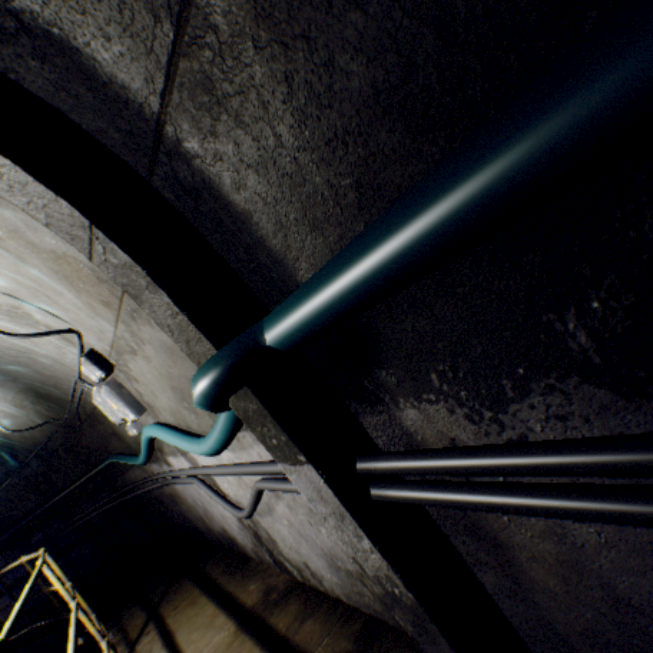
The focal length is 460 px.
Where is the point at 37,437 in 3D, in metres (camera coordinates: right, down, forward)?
(-4.52, 1.74, 7.07)

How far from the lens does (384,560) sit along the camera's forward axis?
1399 mm

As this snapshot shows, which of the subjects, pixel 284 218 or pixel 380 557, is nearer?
pixel 284 218

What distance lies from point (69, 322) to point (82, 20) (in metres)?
2.55

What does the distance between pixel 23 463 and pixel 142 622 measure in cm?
439

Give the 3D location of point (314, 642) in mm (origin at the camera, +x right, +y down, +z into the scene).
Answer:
(-75, 1923, 2740)

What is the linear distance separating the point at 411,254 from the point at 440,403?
21.6 inches

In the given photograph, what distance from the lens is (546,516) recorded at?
35.4 inches

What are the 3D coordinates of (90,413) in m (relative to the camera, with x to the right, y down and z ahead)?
(-3.05, 1.13, 5.87)

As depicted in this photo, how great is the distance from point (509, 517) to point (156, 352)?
2.03 m

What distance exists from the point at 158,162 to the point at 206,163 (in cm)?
21

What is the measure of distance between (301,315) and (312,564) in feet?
8.27

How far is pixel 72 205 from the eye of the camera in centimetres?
127

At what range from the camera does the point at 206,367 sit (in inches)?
52.2

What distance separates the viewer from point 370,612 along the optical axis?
2641mm

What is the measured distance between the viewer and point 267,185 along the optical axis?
109cm

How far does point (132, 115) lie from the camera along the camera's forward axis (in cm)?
120

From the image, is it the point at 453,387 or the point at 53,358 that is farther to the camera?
the point at 53,358

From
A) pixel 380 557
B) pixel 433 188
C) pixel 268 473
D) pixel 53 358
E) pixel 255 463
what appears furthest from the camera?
pixel 53 358

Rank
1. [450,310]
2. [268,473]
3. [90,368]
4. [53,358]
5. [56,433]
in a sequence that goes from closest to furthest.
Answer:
1. [450,310]
2. [268,473]
3. [90,368]
4. [53,358]
5. [56,433]

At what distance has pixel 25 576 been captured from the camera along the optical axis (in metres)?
8.52

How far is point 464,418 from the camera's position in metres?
1.12

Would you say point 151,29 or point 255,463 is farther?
point 255,463
